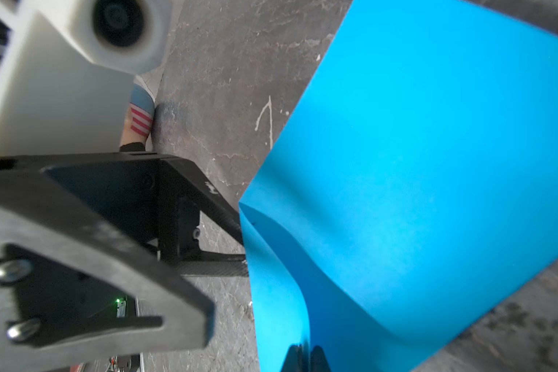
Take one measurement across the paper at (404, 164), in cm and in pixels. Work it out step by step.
Physical span ≈ 10.7 cm
Edges: (322, 59), (508, 296)
Span in the image = sqrt((508 - 322)^2 + (296 - 59)^2) = 301 px
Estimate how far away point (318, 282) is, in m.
0.102
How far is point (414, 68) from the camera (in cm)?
8.4
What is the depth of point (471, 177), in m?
0.074
